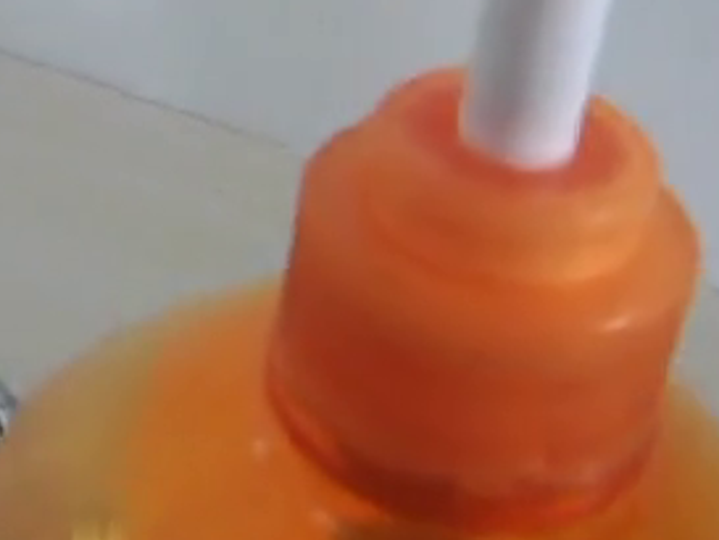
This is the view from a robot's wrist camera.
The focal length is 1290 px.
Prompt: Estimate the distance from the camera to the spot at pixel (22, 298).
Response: approx. 48 cm

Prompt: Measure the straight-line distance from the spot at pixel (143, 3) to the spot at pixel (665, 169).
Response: approx. 24 cm

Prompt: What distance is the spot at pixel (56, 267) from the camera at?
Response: approx. 49 cm

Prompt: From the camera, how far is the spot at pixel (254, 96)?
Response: approx. 59 cm

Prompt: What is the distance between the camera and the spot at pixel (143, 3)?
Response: approx. 59 cm

